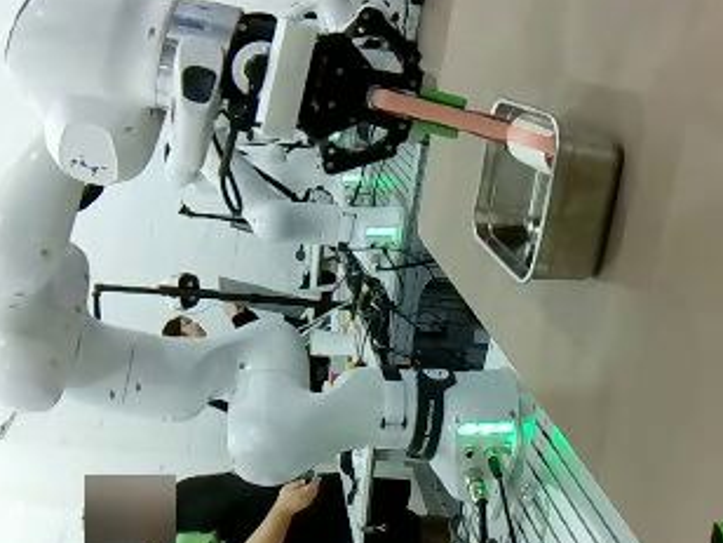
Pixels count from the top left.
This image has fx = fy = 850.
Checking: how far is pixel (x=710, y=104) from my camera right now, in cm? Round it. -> It's about 48 cm away.
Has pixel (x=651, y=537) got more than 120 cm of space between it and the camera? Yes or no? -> no
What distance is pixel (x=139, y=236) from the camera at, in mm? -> Pixel (x=139, y=236) sits about 4031 mm away.
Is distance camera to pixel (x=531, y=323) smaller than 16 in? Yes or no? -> no
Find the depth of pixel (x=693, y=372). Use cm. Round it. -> It's roughly 48 cm from the lens.
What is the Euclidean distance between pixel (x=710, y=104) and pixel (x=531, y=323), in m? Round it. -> roughly 0.31 m
